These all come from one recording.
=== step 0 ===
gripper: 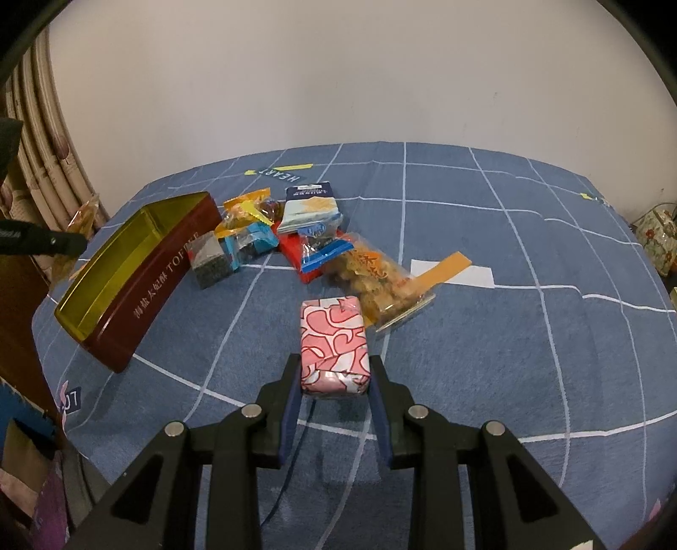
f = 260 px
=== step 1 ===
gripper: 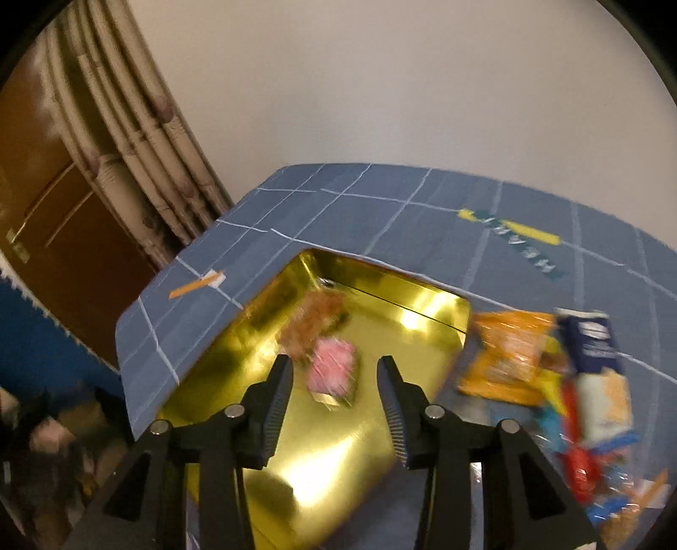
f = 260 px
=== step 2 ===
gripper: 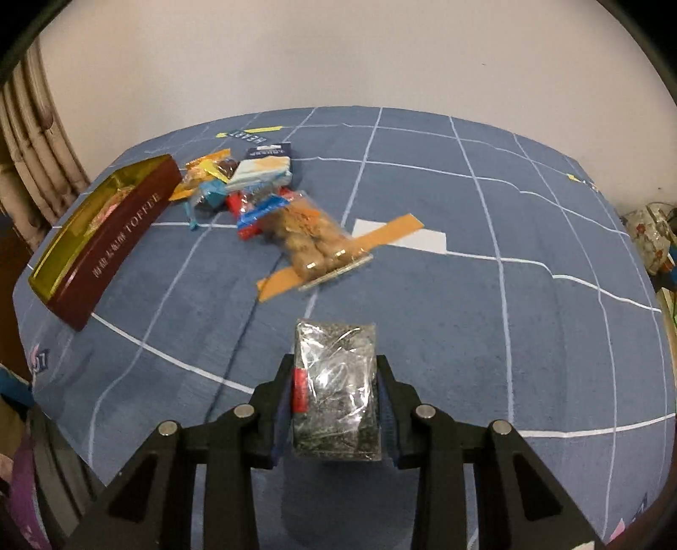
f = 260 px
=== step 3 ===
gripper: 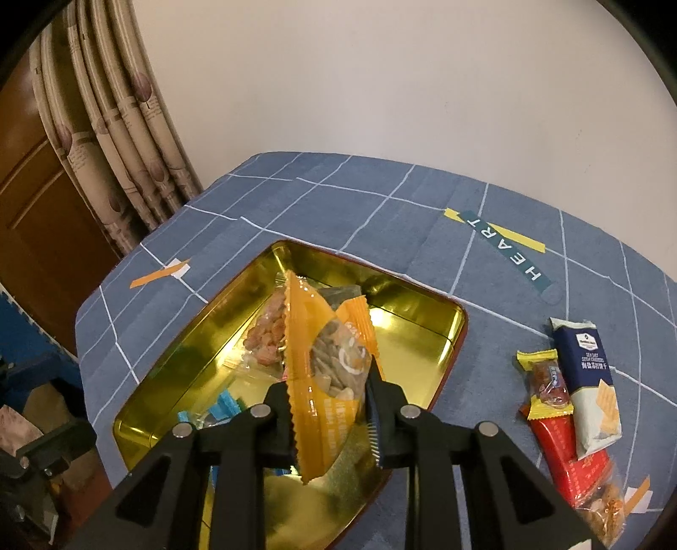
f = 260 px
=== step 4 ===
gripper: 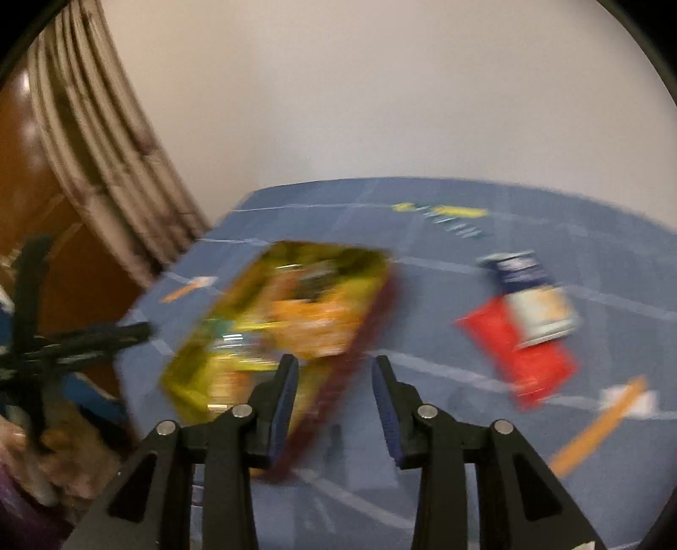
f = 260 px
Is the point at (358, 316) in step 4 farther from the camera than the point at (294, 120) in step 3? no
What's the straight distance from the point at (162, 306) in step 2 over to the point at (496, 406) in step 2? about 9.5 in
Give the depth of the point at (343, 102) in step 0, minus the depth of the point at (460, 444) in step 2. 13.4 in
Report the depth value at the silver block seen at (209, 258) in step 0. about 8.9 in
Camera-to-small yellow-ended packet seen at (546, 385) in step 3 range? about 5.0 in
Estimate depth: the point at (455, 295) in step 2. about 6.2 in
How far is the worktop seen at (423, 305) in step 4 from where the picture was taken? about 9.8 in
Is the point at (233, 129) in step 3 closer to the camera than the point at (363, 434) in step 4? no
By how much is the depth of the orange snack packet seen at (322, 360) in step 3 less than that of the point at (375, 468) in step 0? 1.2 in
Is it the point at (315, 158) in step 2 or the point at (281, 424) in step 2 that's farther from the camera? the point at (315, 158) in step 2
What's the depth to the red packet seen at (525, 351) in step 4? about 6.4 in
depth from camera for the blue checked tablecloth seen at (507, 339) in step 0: about 6.0 in
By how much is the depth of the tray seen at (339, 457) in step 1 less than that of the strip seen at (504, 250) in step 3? 2.8 in
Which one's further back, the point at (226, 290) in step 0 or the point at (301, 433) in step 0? the point at (226, 290) in step 0
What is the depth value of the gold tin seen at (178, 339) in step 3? about 7.0 in
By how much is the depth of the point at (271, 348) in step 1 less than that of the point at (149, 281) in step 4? 26.4 in
